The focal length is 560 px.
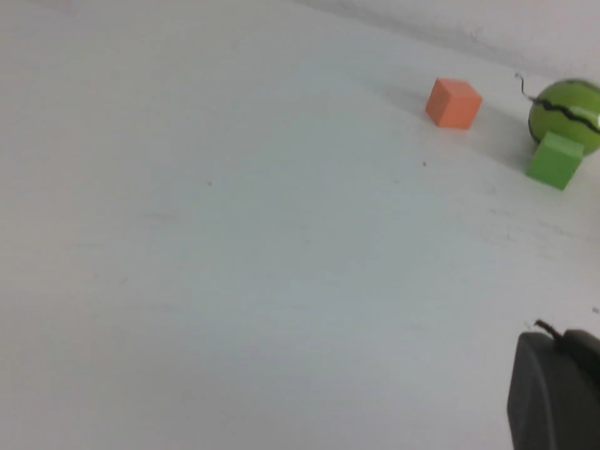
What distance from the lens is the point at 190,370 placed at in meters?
0.260

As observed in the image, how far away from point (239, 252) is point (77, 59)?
0.837 ft

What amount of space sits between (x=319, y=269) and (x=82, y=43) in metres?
0.317

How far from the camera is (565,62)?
2.384ft

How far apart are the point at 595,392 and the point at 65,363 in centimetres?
22.2

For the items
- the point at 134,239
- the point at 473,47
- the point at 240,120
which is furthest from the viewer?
the point at 473,47

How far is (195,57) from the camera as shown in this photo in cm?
53.4

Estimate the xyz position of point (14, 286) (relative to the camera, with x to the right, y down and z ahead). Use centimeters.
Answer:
(-13.5, 2.9, 27.8)

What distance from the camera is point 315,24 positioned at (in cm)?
69.2

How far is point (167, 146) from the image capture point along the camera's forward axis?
0.404 metres

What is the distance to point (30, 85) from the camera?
1.401 feet

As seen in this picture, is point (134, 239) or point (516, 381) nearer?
point (516, 381)

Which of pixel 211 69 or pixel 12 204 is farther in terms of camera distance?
pixel 211 69

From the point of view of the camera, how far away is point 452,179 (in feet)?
1.519

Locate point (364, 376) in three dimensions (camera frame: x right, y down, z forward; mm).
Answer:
(32, 76, 279)

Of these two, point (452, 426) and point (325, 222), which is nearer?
point (452, 426)

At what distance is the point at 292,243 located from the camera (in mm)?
349

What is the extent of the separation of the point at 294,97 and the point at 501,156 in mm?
200

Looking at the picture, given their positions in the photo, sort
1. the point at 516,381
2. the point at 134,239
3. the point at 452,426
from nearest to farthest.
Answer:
1. the point at 516,381
2. the point at 452,426
3. the point at 134,239

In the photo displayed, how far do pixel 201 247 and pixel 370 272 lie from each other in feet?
0.334

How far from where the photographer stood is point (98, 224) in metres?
0.325

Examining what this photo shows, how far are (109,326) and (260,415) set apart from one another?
3.28 inches

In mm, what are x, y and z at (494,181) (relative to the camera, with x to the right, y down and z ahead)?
(167, -37, 476)
